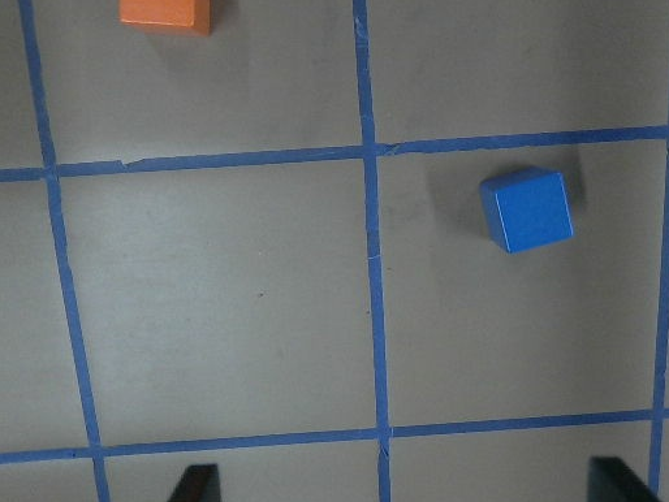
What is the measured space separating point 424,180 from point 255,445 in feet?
0.876

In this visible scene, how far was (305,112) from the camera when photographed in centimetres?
46.3

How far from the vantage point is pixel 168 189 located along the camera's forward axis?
476mm

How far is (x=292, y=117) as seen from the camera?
46.4cm

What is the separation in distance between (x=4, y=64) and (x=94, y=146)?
8.6 centimetres

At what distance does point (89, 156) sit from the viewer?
18.55 inches

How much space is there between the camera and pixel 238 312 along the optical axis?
0.496 meters

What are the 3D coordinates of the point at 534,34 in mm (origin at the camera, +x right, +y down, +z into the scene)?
(149, -162, 449)

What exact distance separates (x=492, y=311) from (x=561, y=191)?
120 millimetres

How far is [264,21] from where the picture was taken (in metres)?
0.449

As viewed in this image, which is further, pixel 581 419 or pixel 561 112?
pixel 581 419

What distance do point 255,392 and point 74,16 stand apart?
32.2cm

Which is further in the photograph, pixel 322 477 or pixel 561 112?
pixel 322 477

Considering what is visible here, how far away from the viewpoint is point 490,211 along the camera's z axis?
456 millimetres

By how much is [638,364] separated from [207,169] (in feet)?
1.280

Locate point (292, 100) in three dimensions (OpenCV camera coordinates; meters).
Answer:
(-0.032, -0.114, 0.461)

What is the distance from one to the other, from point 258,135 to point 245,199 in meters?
0.050

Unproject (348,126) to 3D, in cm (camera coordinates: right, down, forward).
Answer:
(1.1, -9.5, 46.4)

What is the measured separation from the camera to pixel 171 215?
480mm

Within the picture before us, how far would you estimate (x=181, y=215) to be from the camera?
1.574ft
